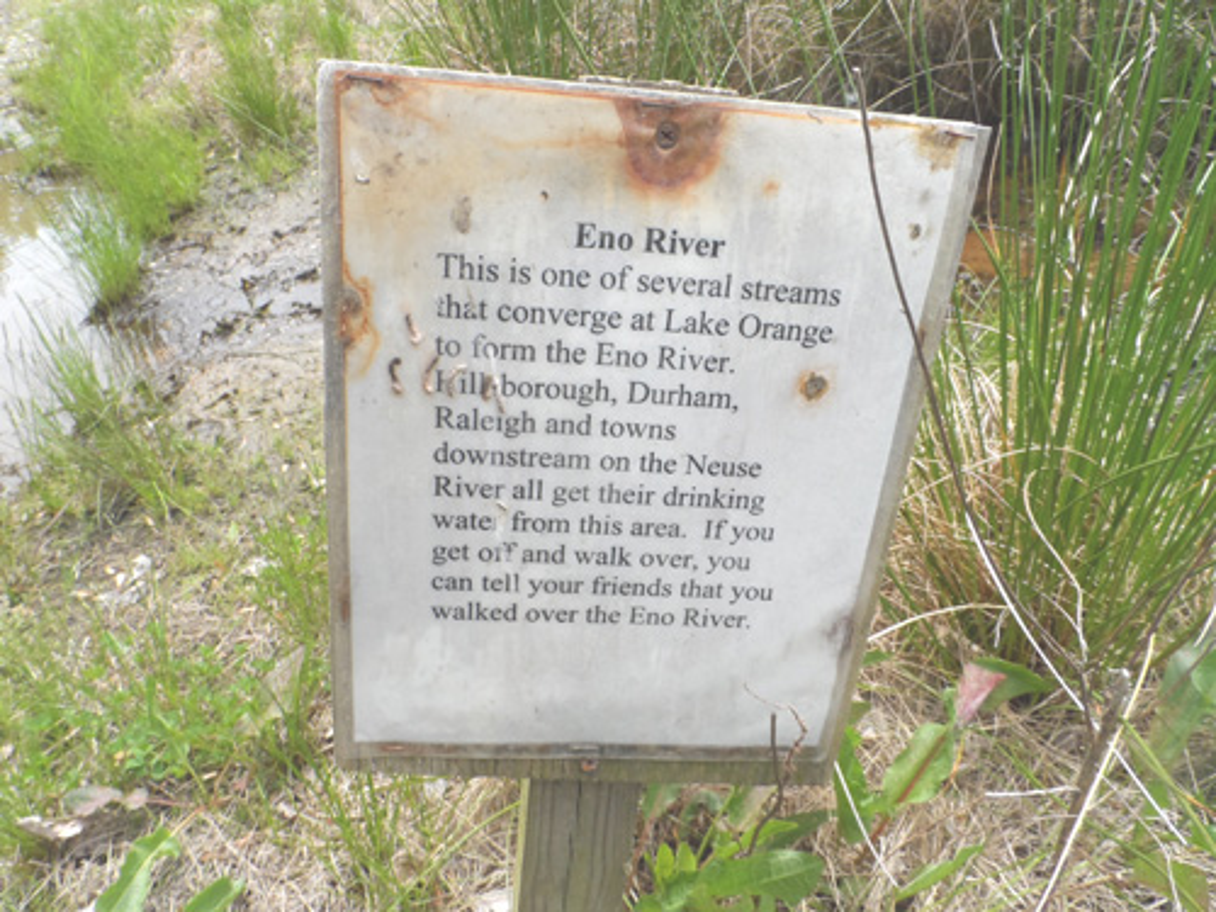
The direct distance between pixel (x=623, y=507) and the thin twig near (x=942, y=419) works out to 6.1 inches.
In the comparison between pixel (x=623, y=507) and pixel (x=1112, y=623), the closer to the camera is pixel (x=623, y=507).
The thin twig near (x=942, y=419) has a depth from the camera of 19.7 inches.
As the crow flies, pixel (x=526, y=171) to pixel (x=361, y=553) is 6.1 inches.
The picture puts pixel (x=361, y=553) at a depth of 17.3 inches.
